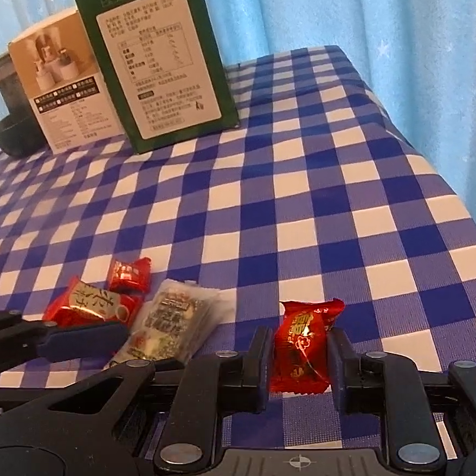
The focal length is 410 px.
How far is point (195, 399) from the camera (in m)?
0.073
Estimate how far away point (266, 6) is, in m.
0.589
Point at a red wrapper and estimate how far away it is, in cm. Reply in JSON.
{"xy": [301, 335], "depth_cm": 13.9}
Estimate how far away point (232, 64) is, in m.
0.621
